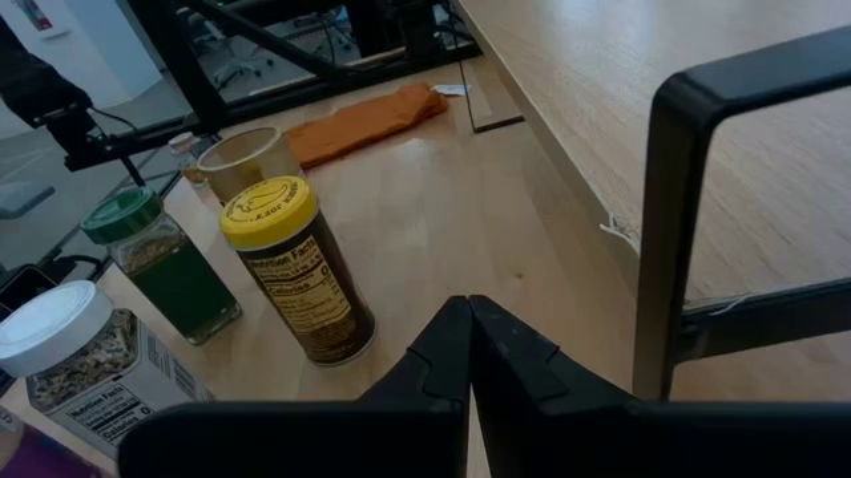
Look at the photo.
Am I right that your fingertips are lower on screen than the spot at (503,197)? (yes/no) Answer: yes
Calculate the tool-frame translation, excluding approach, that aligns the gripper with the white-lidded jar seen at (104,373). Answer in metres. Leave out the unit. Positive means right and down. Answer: [-0.157, 0.067]
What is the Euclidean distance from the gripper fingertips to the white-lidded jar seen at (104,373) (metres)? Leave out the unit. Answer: 0.181
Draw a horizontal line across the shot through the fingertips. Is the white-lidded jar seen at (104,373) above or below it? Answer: below
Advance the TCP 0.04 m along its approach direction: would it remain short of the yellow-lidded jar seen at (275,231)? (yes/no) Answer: yes
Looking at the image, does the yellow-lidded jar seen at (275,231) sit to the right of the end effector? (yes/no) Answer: no
